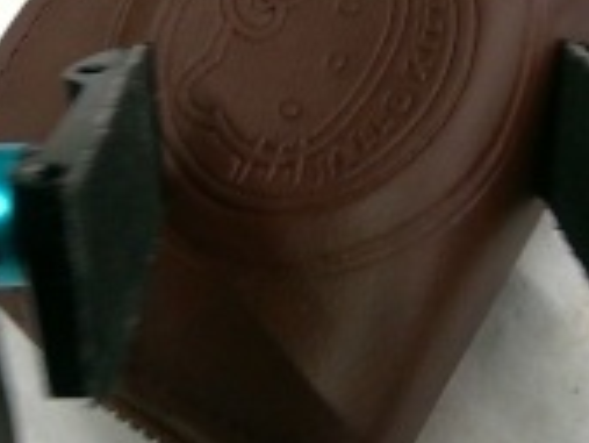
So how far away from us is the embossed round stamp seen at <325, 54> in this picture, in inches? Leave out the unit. 3
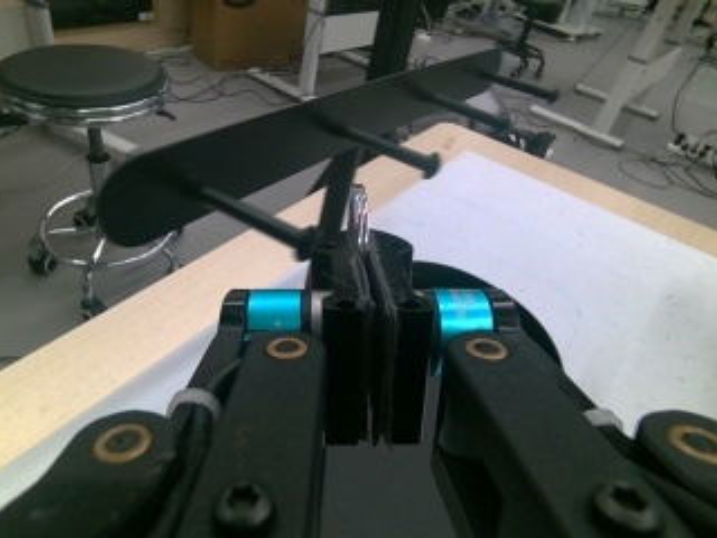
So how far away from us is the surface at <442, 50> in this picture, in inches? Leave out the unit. 127
